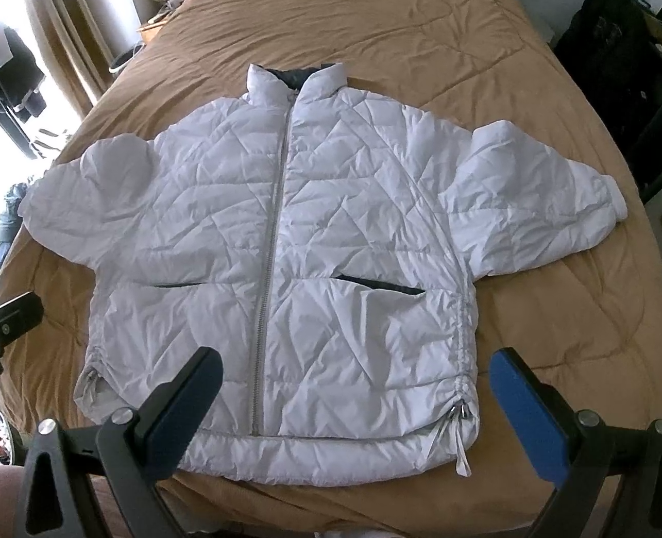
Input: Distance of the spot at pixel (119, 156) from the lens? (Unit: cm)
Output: The depth is 49.7 cm.
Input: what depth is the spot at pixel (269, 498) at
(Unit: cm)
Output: Estimated at 30.1 cm.
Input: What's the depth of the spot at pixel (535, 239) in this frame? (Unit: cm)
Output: It's 41.6 cm away.
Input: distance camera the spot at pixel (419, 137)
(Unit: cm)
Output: That's 48.7 cm.
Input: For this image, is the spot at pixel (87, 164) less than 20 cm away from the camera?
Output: no
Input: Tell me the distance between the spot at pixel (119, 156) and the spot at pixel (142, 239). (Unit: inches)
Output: 8.3 in
